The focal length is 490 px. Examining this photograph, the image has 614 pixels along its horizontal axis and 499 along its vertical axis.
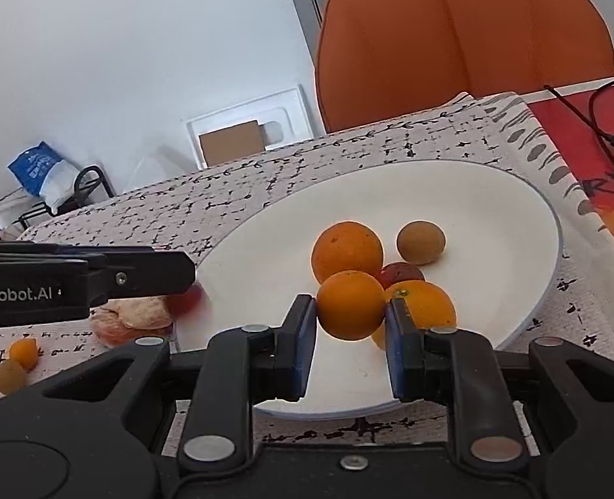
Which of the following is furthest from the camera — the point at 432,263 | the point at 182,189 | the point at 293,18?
the point at 293,18

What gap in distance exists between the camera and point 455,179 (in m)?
0.295

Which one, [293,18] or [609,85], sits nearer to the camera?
[609,85]

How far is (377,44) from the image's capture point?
0.692 metres

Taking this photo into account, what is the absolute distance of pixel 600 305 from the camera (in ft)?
0.673

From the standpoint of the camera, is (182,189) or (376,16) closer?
(182,189)

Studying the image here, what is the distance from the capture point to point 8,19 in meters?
1.646

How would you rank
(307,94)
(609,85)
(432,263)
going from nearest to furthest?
(432,263) → (609,85) → (307,94)

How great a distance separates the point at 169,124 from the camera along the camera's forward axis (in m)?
1.833

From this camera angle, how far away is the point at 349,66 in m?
0.683

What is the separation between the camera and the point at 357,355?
9.45 inches

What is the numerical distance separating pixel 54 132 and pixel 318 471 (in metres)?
2.221

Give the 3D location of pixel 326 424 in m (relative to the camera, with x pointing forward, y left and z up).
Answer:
(0.216, -0.007, -0.081)

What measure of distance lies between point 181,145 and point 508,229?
1779mm

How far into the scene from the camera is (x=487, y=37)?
694 mm

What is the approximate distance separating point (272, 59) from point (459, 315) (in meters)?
1.597

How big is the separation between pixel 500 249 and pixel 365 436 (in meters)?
0.122

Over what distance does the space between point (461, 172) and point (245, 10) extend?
1530mm

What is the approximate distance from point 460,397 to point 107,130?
6.747 feet

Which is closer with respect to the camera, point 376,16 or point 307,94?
point 376,16

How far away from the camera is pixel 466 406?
70mm

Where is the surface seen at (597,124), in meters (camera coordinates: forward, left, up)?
(0.363, -0.253, 0.104)

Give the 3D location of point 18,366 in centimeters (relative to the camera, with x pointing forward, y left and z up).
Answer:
(30.9, 21.3, -9.1)
